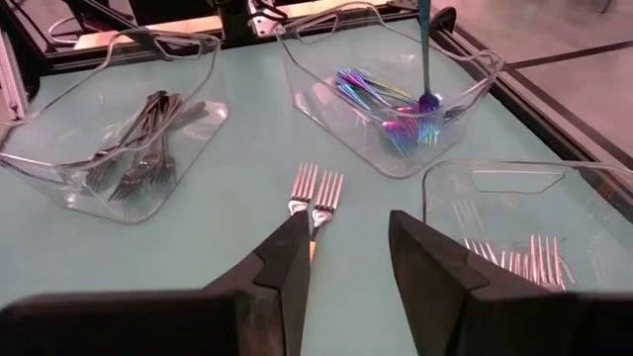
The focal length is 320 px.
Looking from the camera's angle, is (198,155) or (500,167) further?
(198,155)

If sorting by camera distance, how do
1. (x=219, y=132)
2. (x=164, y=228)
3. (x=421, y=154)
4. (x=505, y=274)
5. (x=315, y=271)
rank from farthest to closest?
(x=219, y=132), (x=421, y=154), (x=164, y=228), (x=315, y=271), (x=505, y=274)

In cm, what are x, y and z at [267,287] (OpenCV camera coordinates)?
(-0.9, 2.0, 6.0)

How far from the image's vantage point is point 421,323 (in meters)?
0.080

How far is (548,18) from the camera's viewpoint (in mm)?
2373

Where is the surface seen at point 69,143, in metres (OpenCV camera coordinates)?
(-0.355, -0.050, 0.462)

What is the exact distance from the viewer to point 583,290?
28.7 cm

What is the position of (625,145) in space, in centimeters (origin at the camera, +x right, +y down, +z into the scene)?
(143.2, -15.0, 146.7)

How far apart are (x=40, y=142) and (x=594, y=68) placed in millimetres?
2596

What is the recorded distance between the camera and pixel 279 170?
0.410m

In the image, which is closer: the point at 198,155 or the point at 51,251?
the point at 51,251

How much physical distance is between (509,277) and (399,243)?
0.110ft

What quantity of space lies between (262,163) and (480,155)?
279mm

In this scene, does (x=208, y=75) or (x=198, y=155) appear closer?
(x=198, y=155)

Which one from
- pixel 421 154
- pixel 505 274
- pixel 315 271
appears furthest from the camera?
pixel 421 154

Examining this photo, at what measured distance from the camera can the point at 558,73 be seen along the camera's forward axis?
189.0cm

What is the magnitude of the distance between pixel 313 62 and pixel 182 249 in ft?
1.316

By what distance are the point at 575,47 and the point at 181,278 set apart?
2701 millimetres

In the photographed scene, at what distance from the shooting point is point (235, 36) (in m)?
0.623

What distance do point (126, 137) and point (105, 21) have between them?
0.842ft

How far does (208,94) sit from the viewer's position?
0.528 metres

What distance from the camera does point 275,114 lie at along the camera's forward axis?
491 millimetres

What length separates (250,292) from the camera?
0.186 ft
